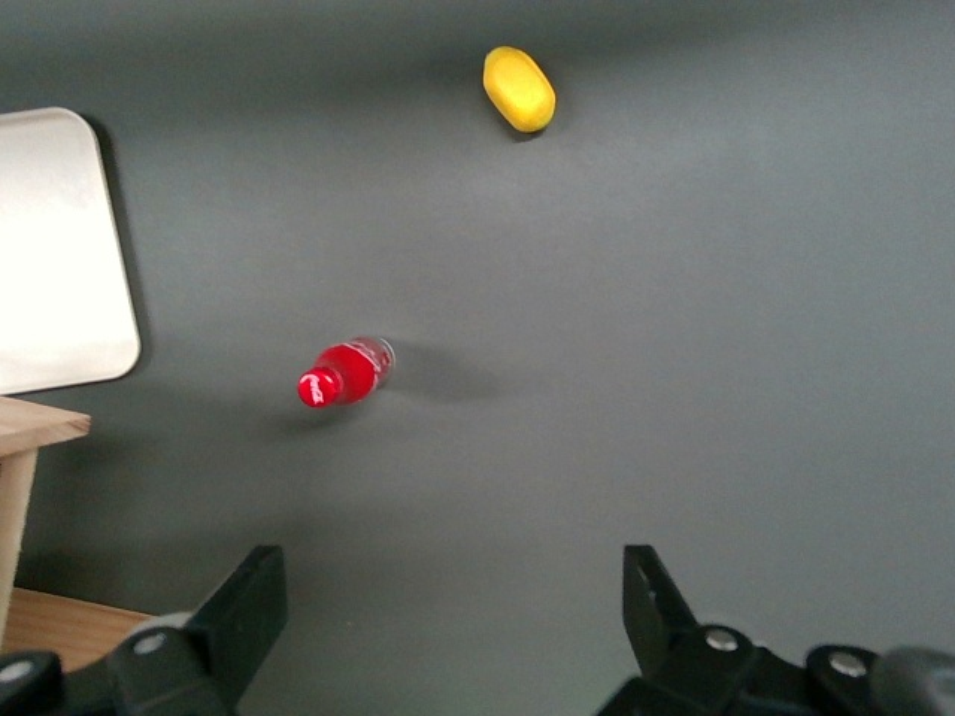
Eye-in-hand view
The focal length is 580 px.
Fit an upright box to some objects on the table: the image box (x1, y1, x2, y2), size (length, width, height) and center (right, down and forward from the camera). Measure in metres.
1. red bottle: [298, 337, 394, 407]; [0.047, 0.045, 0.187]; [-0.102, 0.005, 0.504] m
2. yellow plastic lemon: [483, 46, 557, 133]; [0.083, 0.051, 0.039]; [0.038, -0.255, 0.553] m

